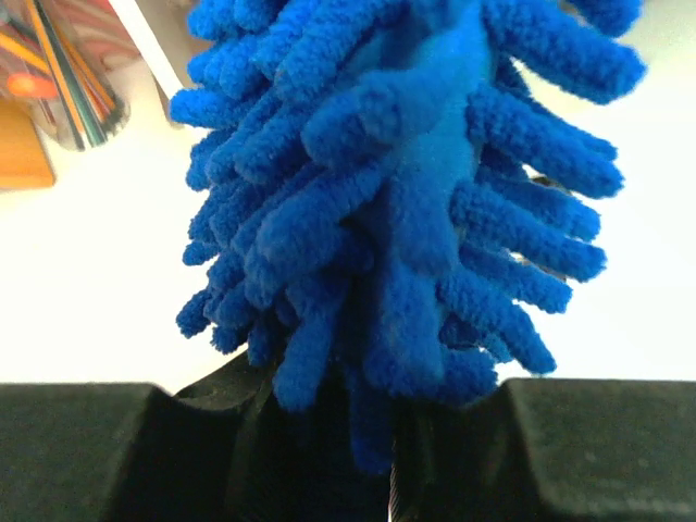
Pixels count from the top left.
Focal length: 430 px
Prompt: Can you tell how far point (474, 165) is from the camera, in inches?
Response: 2.9 in

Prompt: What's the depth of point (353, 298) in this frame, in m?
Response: 0.078 m

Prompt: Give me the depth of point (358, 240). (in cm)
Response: 7.2 cm

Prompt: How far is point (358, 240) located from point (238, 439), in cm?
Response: 3.5 cm

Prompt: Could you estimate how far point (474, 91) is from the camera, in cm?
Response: 6.9 cm

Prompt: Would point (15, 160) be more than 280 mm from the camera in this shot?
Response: yes

